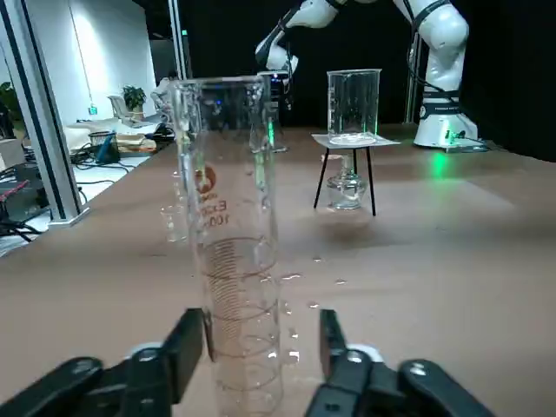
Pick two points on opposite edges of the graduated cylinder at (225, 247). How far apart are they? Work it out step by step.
Actual size ≈ 3.1 cm
Opposite edges: (193, 250), (276, 243)
Size in pixels = √((276 - 193)² + (250 - 243)²) = 83 px
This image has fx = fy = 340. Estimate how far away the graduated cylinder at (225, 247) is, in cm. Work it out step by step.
Depth = focal length · actual size / size in pixels = 340 · 3.1 / 83 = 12.7 cm
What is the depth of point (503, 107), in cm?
108.2
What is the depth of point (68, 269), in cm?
47.2
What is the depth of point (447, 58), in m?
1.025
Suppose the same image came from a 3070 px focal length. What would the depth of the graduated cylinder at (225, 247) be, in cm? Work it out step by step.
Depth = focal length · actual size / size in pixels = 3070 · 3.1 / 83 = 114.7 cm
